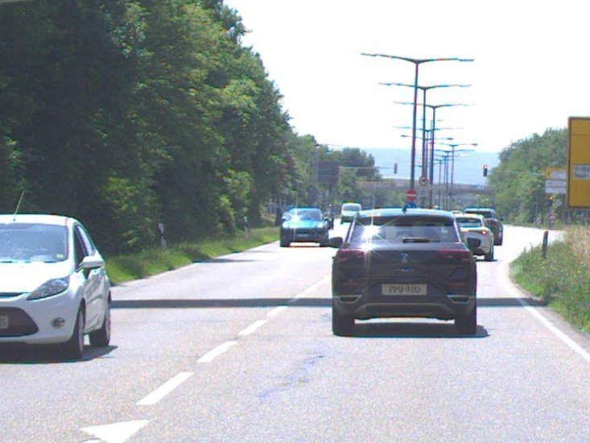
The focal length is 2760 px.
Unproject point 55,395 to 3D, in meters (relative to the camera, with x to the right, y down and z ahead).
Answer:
(-1.91, 1.38, 22.12)

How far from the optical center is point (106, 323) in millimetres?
28561

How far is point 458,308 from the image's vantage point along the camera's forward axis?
106ft

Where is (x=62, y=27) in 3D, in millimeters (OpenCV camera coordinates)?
(-5543, -4575, 66258)

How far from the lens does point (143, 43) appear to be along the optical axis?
73.1 metres

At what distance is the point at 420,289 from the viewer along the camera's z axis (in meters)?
32.0

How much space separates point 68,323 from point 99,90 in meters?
46.0

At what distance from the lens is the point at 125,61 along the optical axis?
7321 centimetres

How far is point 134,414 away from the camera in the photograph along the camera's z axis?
20.2m

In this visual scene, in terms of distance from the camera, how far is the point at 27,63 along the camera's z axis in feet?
229

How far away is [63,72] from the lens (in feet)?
252

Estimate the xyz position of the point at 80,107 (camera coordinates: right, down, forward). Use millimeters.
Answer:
(-5685, -3001, 73654)

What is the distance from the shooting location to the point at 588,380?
24.0m
